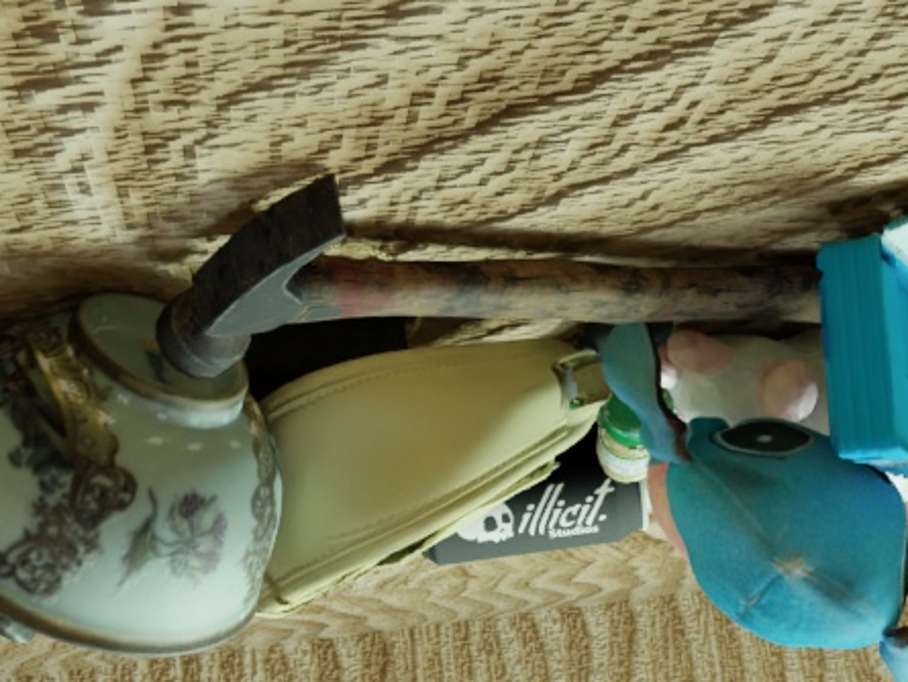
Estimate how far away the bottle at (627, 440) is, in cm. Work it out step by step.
Edge pixels: (611, 397), (641, 482)
Real span across the view ~ 5.2 cm
Span in pixels = sqrt((641 - 611)**2 + (482 - 397)**2) = 90 px
Focal length ~ 1870 px
Distance = focal length * real span / span in pixels = 1870 * 5.2 / 90 = 108.0 cm
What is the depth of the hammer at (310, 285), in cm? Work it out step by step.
Edge pixels: (154, 335), (813, 272)
Real span across the view ~ 26.9 cm
Span in pixels = sqrt((813 - 154)**2 + (335 - 272)**2) = 662 px
Distance = focal length * real span / span in pixels = 1870 * 26.9 / 662 = 76.0 cm
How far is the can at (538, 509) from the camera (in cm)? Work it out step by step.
Edge pixels: (427, 556), (599, 427)
Real span across the view ~ 13.9 cm
Span in pixels = sqrt((599 - 427)**2 + (556 - 427)**2) = 215 px
Distance = focal length * real span / span in pixels = 1870 * 13.9 / 215 = 120.9 cm
